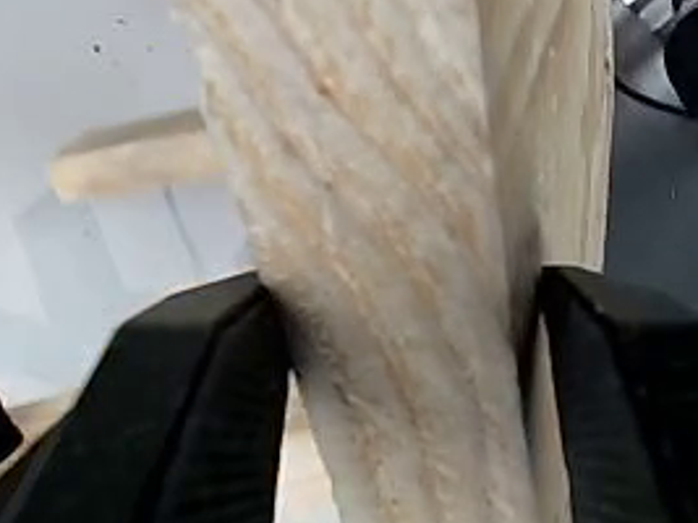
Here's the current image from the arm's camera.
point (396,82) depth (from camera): 7.6 centimetres
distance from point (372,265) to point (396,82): 2.0 centimetres
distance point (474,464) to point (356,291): 2.8 centimetres
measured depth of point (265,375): 8.6 centimetres
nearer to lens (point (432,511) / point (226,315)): point (226,315)
